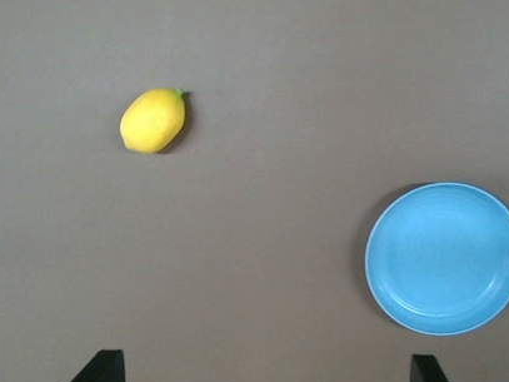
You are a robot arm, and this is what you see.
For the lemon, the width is 7 cm.
